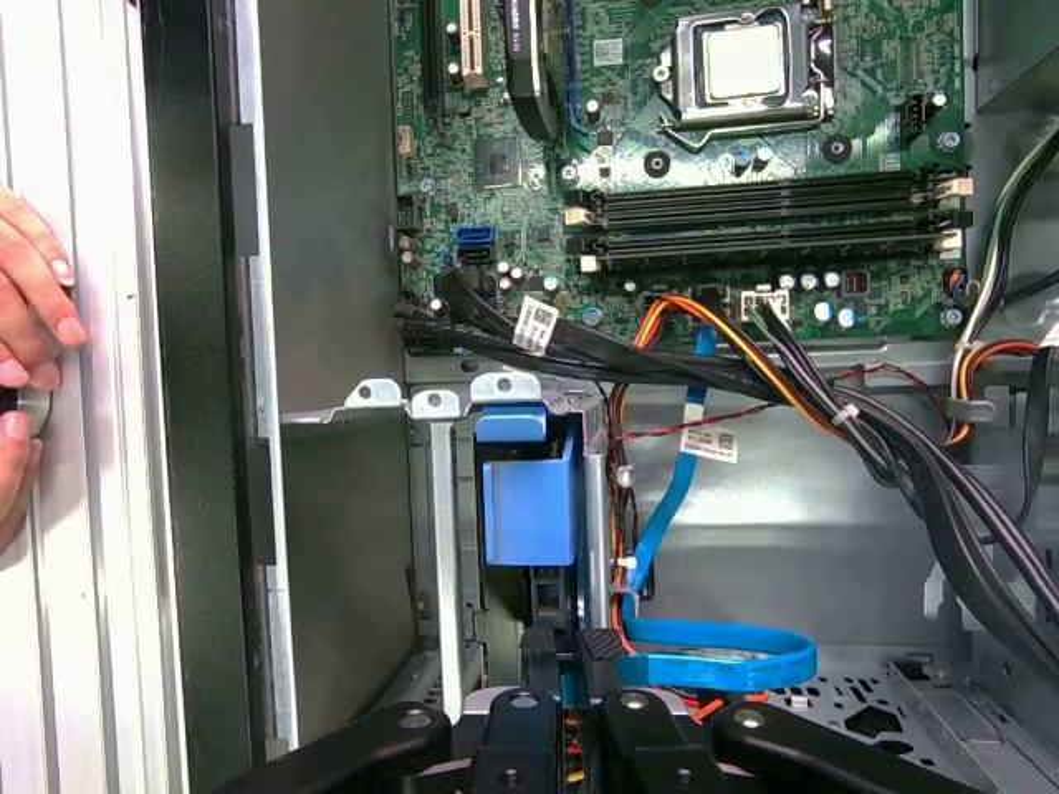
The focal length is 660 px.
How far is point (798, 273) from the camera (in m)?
0.275
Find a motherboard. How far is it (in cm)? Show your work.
Location: (604, 156)
Endpoints: (397, 169), (967, 169)
Size in pixels = 967 - 397 = 570 px
Physical size ≈ 24.3 cm
Distance from the camera = focal length * physical size / size in pixels = 660 * 24.3 / 570 = 28.1 cm
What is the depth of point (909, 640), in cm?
29.7
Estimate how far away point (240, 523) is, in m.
0.158
